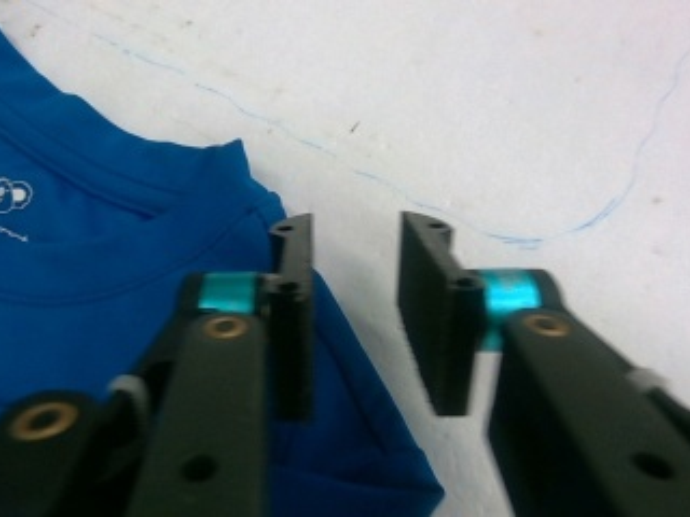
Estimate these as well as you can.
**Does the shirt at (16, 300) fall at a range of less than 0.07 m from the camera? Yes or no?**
no

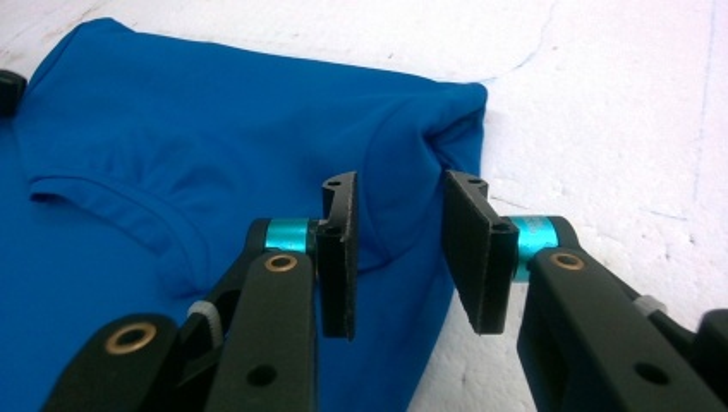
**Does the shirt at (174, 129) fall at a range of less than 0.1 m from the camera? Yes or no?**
no

